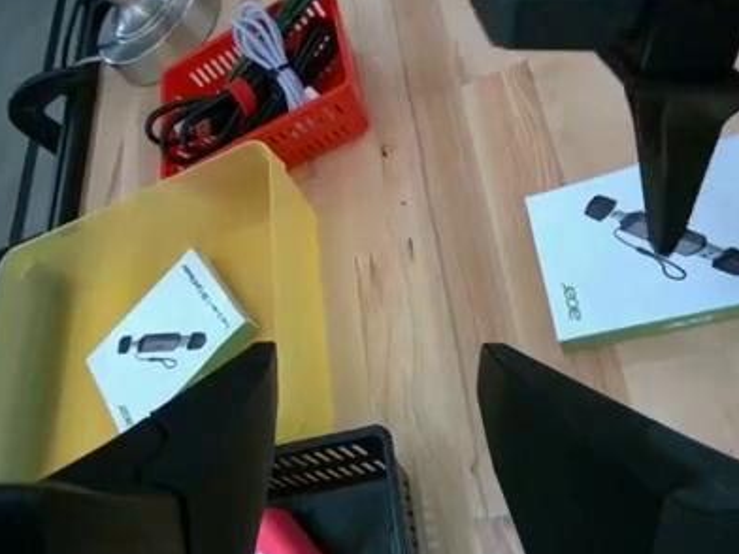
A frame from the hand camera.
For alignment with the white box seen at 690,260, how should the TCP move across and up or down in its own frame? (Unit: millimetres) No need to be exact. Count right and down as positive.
(155, 37)
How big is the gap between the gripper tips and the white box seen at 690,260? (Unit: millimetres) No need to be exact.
229
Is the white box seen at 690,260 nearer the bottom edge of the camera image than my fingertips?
no
